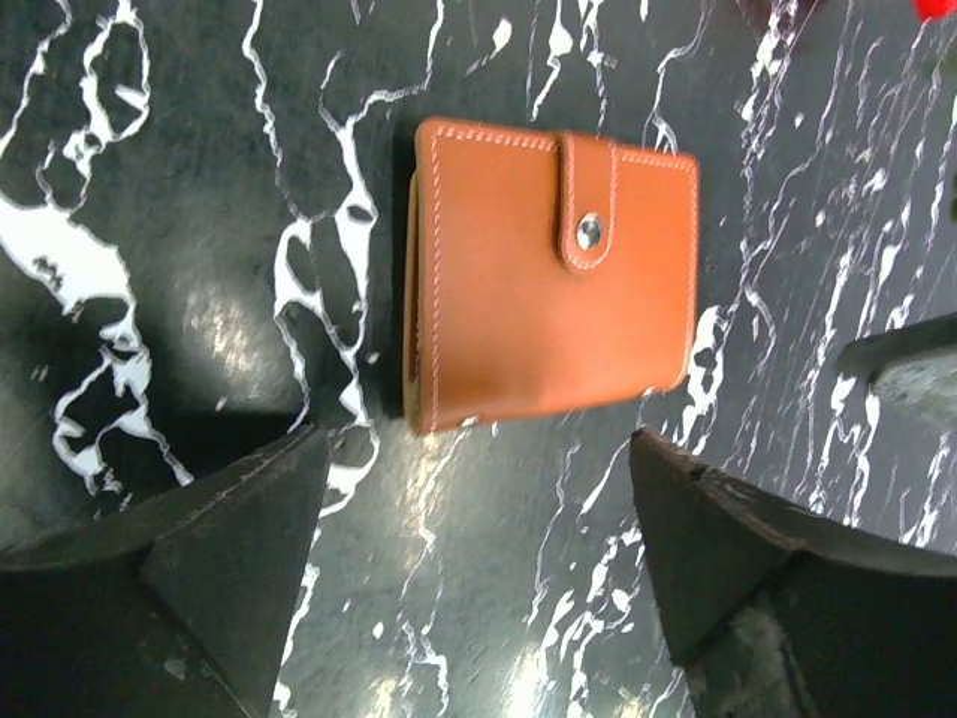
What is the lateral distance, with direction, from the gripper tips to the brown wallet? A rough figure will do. right 2 centimeters
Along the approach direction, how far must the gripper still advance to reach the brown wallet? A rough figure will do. about 5 centimeters
